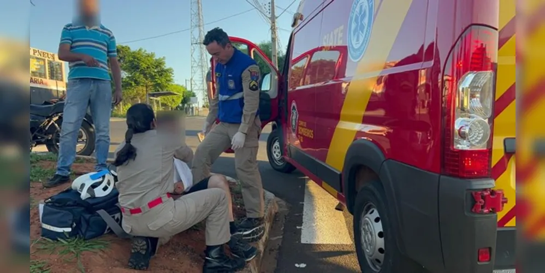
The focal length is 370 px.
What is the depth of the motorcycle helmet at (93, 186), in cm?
287.5
